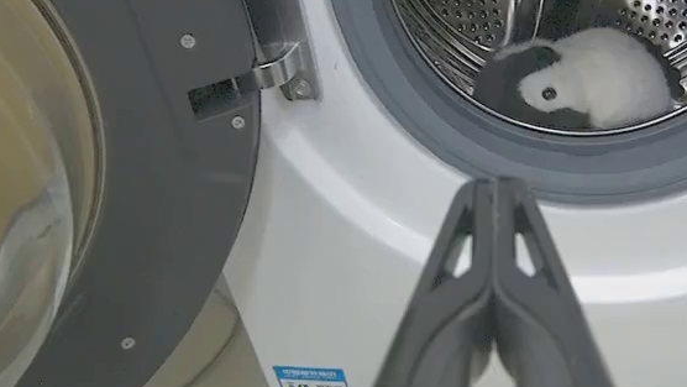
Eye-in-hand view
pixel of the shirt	Not in view
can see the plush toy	Yes
